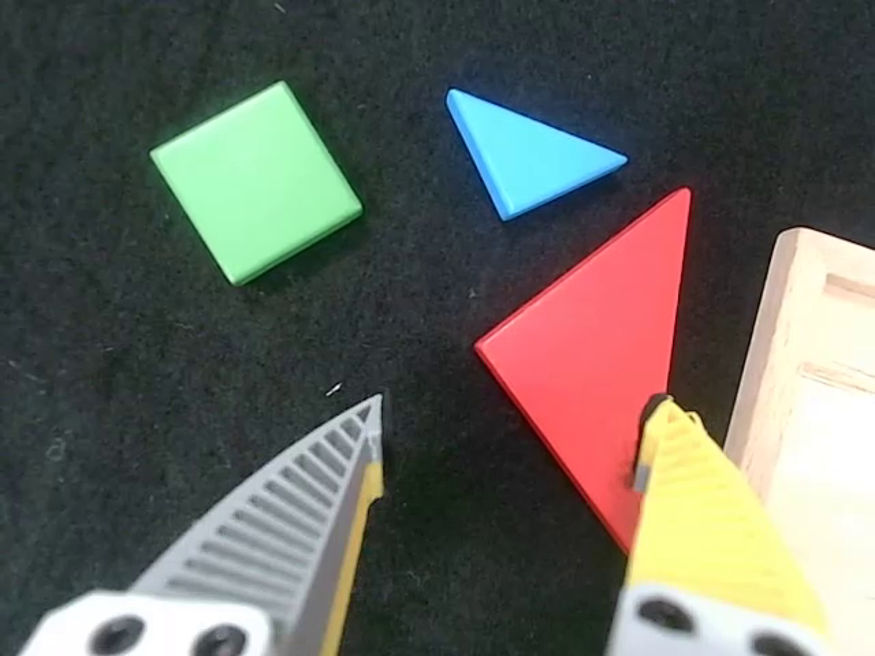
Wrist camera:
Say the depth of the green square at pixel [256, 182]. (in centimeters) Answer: Seen from the camera, the green square at pixel [256, 182] lies at a depth of 14.3 centimeters.
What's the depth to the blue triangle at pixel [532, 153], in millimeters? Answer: The camera sees the blue triangle at pixel [532, 153] at a depth of 152 millimeters.
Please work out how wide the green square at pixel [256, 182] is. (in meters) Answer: The width of the green square at pixel [256, 182] is 0.035 meters.
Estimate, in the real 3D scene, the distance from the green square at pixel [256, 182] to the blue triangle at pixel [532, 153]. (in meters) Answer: As the crow flies, the green square at pixel [256, 182] to the blue triangle at pixel [532, 153] is 0.066 meters.
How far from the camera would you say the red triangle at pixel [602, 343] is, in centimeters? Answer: The z-distance from the camera to the red triangle at pixel [602, 343] is 15.0 centimeters.
